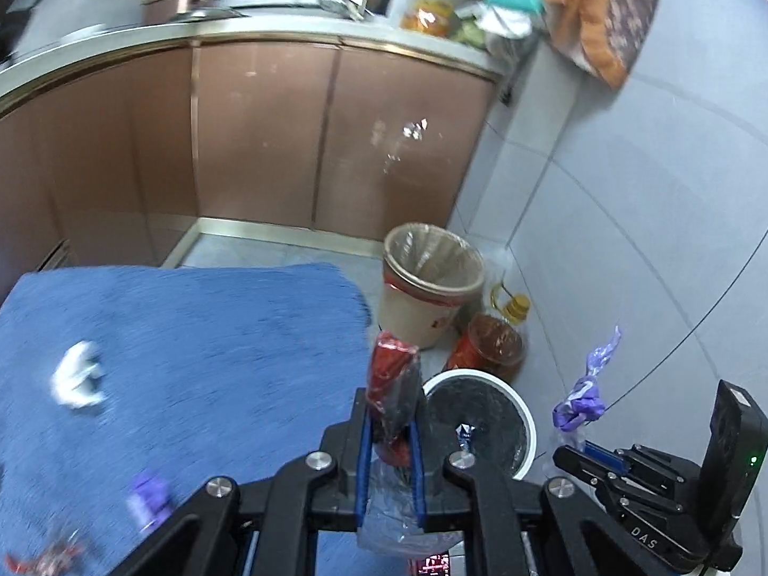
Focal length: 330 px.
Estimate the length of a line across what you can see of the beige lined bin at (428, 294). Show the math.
True size ~ 35.1 cm
Opposite edges: (427, 348), (436, 227)
Size in the image = sqrt((436 - 427)**2 + (348 - 227)**2) = 121 px
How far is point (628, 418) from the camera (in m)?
0.40
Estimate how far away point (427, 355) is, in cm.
94.7
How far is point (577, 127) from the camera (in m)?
0.59
